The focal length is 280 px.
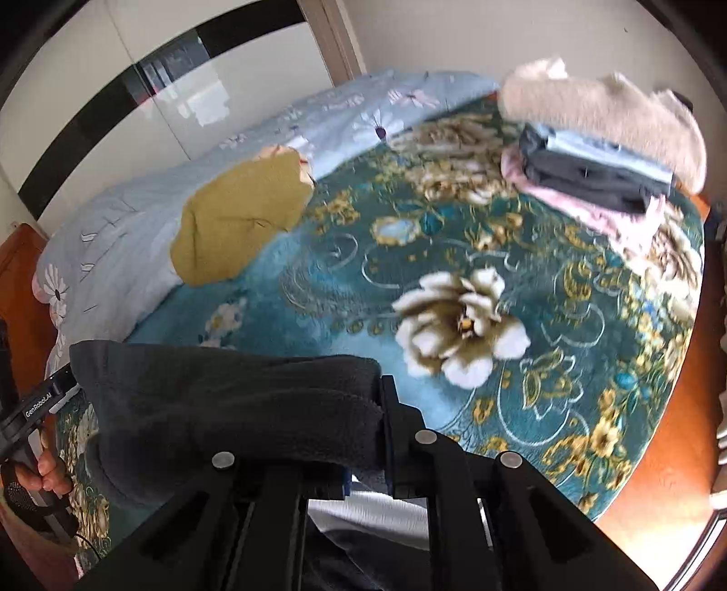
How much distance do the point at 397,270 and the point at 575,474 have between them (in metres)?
0.343

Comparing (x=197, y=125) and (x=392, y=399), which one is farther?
(x=197, y=125)

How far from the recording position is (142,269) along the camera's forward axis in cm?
55.8

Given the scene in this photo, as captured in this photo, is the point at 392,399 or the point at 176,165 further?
the point at 176,165

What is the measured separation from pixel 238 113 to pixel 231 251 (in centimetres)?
146.9

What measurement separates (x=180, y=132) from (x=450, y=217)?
1.731m

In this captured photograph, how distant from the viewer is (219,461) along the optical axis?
0.061 meters

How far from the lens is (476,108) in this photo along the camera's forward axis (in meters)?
0.675

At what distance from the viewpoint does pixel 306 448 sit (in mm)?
71

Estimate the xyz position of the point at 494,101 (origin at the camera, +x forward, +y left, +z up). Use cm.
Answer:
(69.6, -45.6, 72.7)

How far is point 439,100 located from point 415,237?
620mm

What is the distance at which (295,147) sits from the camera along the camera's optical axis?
2.156ft

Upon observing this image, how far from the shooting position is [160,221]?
0.668m

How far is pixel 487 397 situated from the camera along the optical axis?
25.6cm

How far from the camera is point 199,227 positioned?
0.524 meters

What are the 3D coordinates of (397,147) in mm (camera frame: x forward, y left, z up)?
(614, -86, 406)

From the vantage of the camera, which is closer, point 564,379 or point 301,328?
point 564,379
